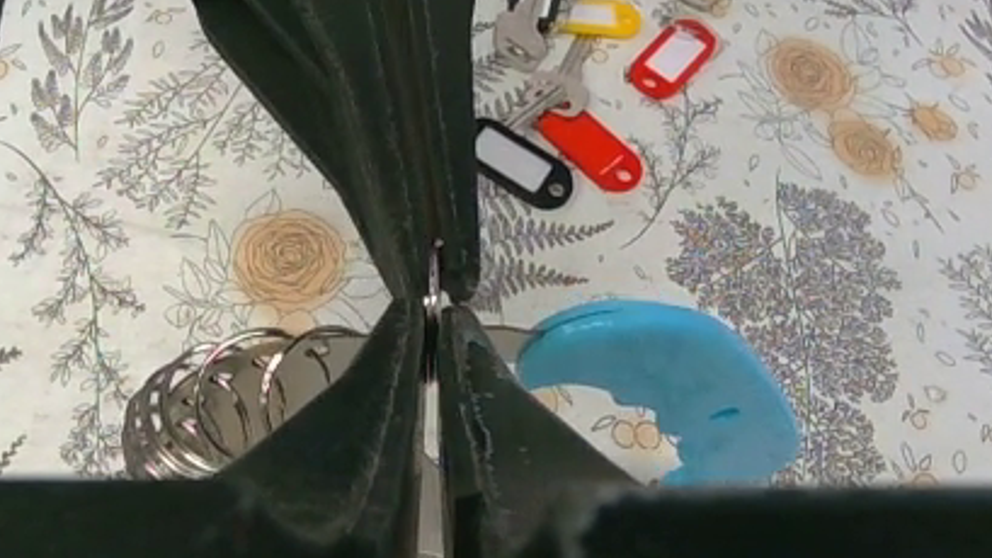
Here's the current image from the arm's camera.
Is the gap between the gripper fingertips and the yellow tag @ x=597, y=15 larger than 70 centimetres, measured in a straight line?
Options: Yes | No
No
With the red tag @ x=580, y=137 held still, would the gripper need to move right to line up with it?
Options: Yes | No
Yes
With a forward move of 8 centimetres, do the fingertips end up beyond where they'd be level with the red tag @ x=580, y=137?
Options: No | Yes
No
With the red tag @ x=580, y=137 as the fixed target, is the yellow tag @ x=597, y=15 moved down or up in the image?
Options: up | down
down
